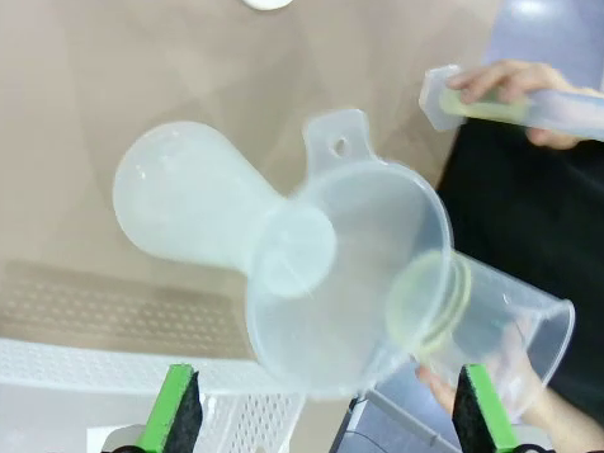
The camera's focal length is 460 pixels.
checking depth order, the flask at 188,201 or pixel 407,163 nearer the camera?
I'd say the flask at 188,201.
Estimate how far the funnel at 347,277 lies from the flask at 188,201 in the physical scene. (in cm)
Looks like 18.3 centimetres.
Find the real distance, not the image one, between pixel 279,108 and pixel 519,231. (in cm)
About 29.9 centimetres, straight-line.
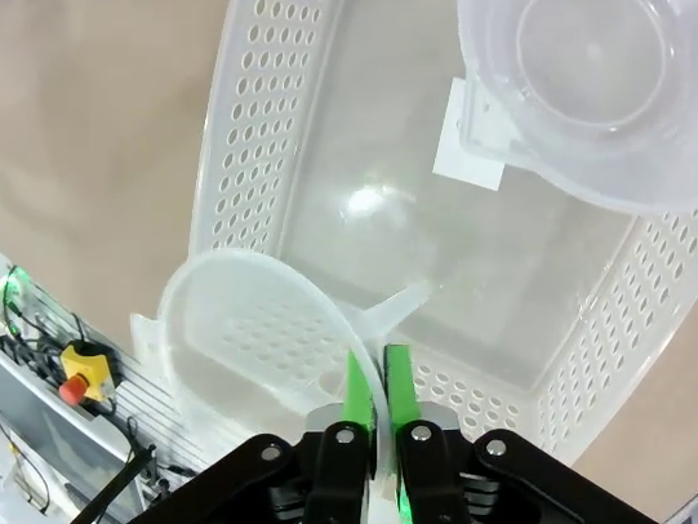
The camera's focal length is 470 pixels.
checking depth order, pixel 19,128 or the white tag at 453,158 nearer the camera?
I'd say the white tag at 453,158.
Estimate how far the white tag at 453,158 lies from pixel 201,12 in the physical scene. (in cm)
Looks like 18.0 centimetres.
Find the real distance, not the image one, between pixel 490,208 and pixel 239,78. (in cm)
About 14.2 centimetres, straight-line.
